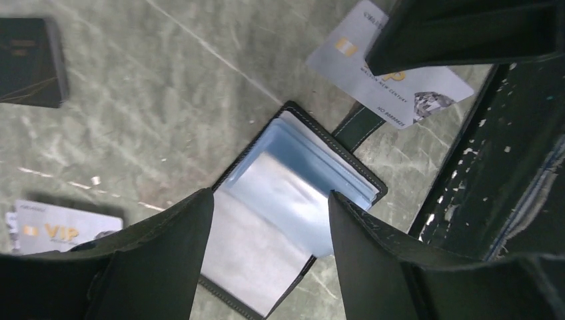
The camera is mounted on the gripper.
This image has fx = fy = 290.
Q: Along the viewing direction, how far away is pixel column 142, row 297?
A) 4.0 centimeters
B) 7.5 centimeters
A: B
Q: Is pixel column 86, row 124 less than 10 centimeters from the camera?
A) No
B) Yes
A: A
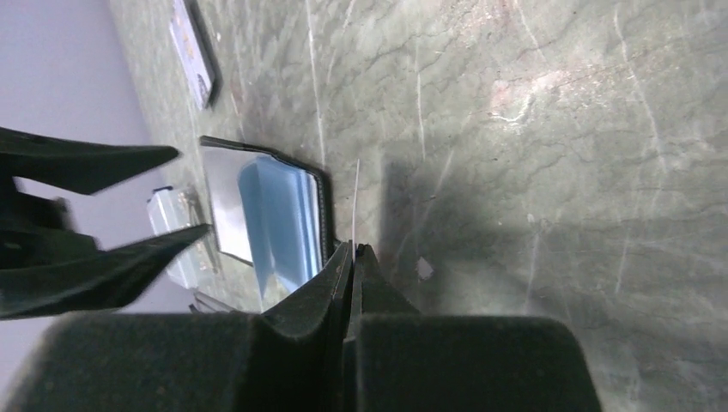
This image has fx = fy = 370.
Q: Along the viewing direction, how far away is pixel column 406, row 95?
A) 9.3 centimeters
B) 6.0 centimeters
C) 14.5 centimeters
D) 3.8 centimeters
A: C
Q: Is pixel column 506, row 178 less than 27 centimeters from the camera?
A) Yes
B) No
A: A
